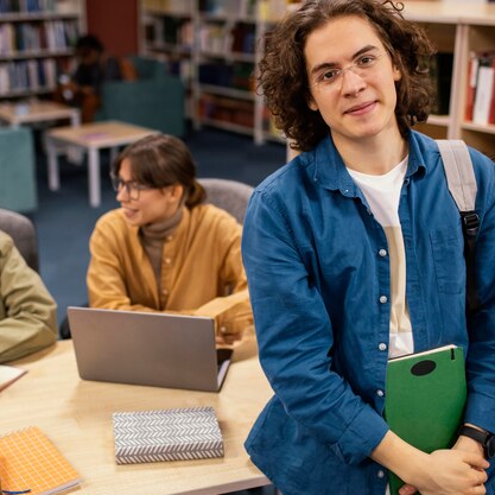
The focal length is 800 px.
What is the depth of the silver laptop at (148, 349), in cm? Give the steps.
Endpoints: (72, 342), (231, 357)
Actual size ≈ 36.8 cm
Size in the image = √((231 − 72)² + (357 − 342)²) = 160 px
Depth = focal length × actual size / size in the image = 800 × 36.8 / 160 = 184.0 cm
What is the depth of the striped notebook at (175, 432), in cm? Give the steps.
Endpoints: (114, 440), (222, 432)
Actual size ≈ 22.3 cm
Size in the image = √((222 − 114)² + (440 − 432)²) = 108 px
Depth = focal length × actual size / size in the image = 800 × 22.3 / 108 = 165.2 cm
